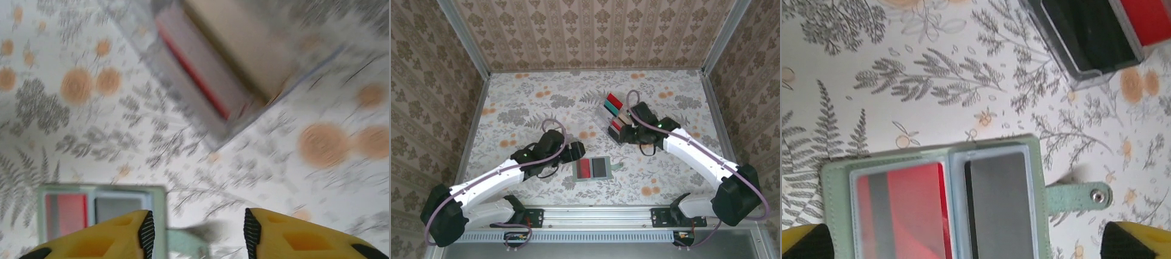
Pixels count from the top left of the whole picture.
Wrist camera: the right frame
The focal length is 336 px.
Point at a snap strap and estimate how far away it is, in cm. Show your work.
Location: (1079, 195)
Edge pixels: (1046, 200), (1112, 193)
Size in pixels = sqrt((1112 - 1046)^2 + (200 - 193)^2) = 66 px
True size: about 4.9 cm
Distance from the camera = focal length * true size / size in pixels = 336 * 4.9 / 66 = 24.9 cm
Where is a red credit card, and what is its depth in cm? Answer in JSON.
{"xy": [907, 236], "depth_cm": 19.2}
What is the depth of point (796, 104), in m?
0.173
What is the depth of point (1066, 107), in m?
0.286
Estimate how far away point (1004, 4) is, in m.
0.255
